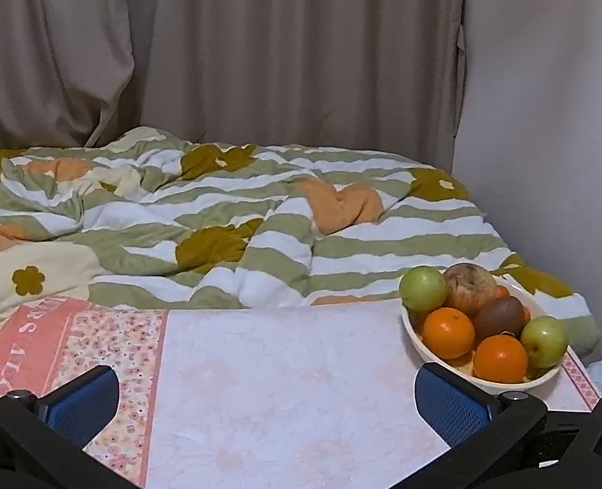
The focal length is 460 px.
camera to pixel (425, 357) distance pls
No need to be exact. 45cm.
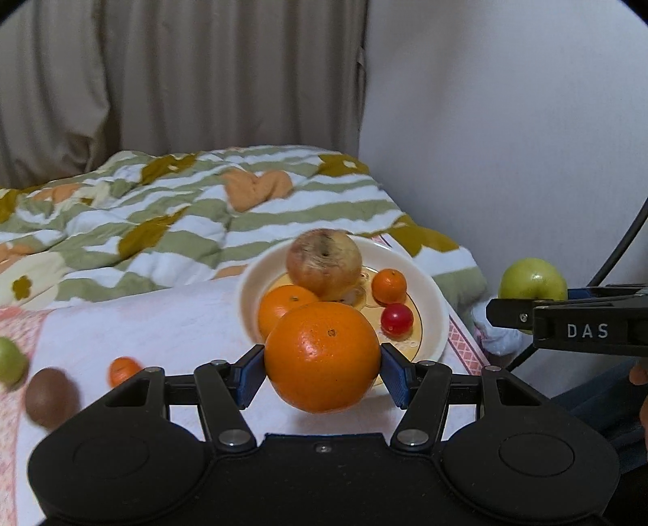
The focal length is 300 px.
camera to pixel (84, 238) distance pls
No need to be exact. 62cm.
